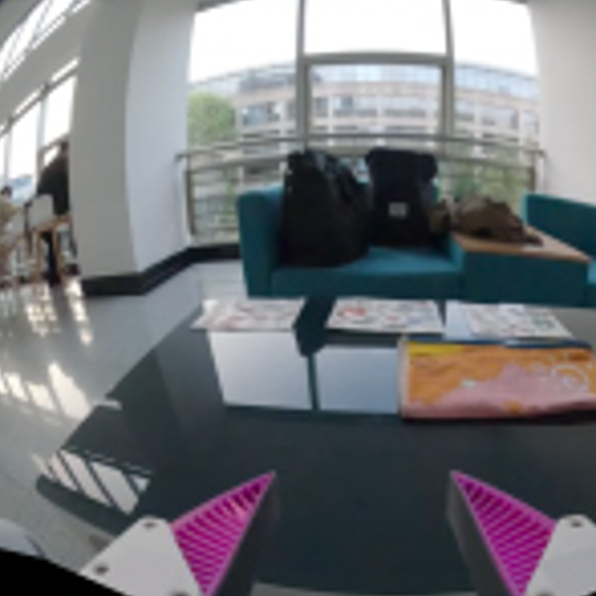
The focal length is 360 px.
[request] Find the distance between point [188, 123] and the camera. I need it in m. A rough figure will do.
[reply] 3.18 meters
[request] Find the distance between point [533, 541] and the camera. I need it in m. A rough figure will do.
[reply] 0.07 meters
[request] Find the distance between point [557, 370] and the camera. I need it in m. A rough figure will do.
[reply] 0.42 meters
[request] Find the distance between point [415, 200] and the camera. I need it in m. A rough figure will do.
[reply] 1.36 meters
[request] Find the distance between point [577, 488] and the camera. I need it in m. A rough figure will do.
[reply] 0.23 meters
